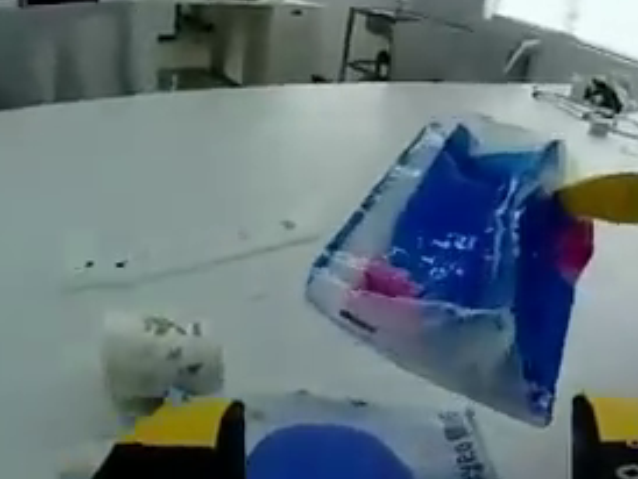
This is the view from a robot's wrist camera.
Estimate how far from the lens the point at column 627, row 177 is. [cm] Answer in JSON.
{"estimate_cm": 20.6}
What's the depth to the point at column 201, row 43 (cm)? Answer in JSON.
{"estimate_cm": 465.8}
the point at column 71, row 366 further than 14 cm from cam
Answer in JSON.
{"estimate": true}
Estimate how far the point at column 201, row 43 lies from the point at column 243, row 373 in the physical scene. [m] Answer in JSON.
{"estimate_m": 4.905}
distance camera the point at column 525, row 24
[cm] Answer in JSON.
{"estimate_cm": 237.0}
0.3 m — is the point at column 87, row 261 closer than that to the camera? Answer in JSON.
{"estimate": false}
